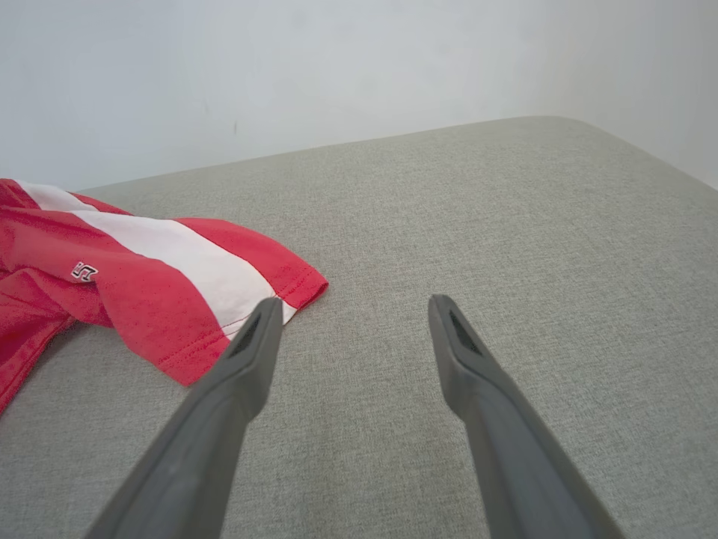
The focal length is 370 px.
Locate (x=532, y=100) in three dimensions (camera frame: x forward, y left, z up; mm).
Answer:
(618, -288, 279)

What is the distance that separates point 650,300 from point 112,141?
0.733 m

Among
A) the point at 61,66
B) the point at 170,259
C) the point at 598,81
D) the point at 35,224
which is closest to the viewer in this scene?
the point at 170,259

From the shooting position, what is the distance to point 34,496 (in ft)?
0.545

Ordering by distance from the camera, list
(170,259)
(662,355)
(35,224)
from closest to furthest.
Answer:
(662,355) < (170,259) < (35,224)

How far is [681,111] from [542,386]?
74.6 centimetres

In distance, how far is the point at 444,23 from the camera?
0.554 metres

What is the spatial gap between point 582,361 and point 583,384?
0.043 feet

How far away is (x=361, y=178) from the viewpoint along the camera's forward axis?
0.358 m

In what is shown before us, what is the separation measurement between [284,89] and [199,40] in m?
0.131

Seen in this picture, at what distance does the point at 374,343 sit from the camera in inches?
8.14

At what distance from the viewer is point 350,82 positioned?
0.590 meters

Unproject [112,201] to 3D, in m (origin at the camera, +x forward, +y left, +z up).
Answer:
(0.394, 0.259, 0.072)

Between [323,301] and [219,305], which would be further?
[323,301]

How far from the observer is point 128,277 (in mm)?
206

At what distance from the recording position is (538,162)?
1.165 feet

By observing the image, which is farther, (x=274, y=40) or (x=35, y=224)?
(x=274, y=40)

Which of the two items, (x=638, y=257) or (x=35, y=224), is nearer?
(x=638, y=257)

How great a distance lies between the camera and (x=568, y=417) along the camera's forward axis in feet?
0.541

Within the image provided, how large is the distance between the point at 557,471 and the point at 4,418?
27.6cm

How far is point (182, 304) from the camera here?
0.673 ft

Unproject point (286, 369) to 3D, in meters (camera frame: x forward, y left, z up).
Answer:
(0.201, 0.040, -0.055)

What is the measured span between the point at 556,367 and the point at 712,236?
0.567 ft
